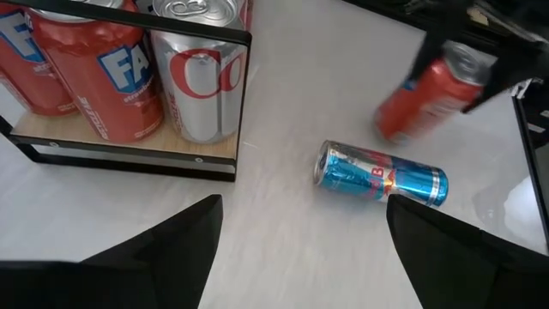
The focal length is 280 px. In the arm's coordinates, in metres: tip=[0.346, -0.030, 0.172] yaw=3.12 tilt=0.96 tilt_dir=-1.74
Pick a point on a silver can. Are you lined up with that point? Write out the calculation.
Silver can: at (201, 63)
Where the gripper would land, going straight down: (249, 284)
Offset right in the image ≈ -0.056 m
Offset up in the image ≈ 0.106 m
Image right, in the arm's axes = (cos(yaw), sin(yaw)) = (cos(3.12), sin(3.12)) = (-1.000, 0.022)
Image up, in the arm's axes = (-sin(yaw), cos(yaw)) = (-0.022, -1.000)
Move = offset right · image right + offset up · image up = -0.056 · (-1.000, 0.022) + 0.106 · (-0.022, -1.000) = (0.054, -0.107) m
Target = tip + move = (0.346, -0.030) + (0.054, -0.107) = (0.400, -0.137) m
Distance to move = √(0.054² + (-0.107)²) = 0.120 m
Lined up (within 0.02 m)? 0.120 ≥ 0.02, so no
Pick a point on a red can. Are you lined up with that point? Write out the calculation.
Red can: at (96, 51)
Where the gripper would land, going straight down: (249, 284)
Offset right in the image ≈ -0.117 m
Offset up in the image ≈ 0.099 m
Image right, in the arm's axes = (cos(yaw), sin(yaw)) = (cos(3.12), sin(3.12)) = (-1.000, 0.022)
Image up, in the arm's axes = (-sin(yaw), cos(yaw)) = (-0.022, -1.000)
Move = offset right · image right + offset up · image up = -0.117 · (-1.000, 0.022) + 0.099 · (-0.022, -1.000) = (0.115, -0.102) m
Target = tip + move = (0.346, -0.030) + (0.115, -0.102) = (0.461, -0.132) m
Distance to move = √(0.115² + (-0.102)²) = 0.154 m
Lined up (within 0.02 m)? 0.154 ≥ 0.02, so no
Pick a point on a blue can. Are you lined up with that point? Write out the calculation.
Blue can: at (358, 172)
Where the gripper would land, going straight down: (249, 284)
Offset right in the image ≈ 0.098 m
Offset up in the image ≈ 0.099 m
Image right, in the arm's axes = (cos(yaw), sin(yaw)) = (cos(3.12), sin(3.12)) = (-1.000, 0.022)
Image up, in the arm's axes = (-sin(yaw), cos(yaw)) = (-0.022, -1.000)
Move = offset right · image right + offset up · image up = 0.098 · (-1.000, 0.022) + 0.099 · (-0.022, -1.000) = (-0.100, -0.097) m
Target = tip + move = (0.346, -0.030) + (-0.100, -0.097) = (0.246, -0.127) m
Distance to move = √((-0.100)² + (-0.097)²) = 0.139 m
Lined up (within 0.02 m)? 0.139 ≥ 0.02, so no
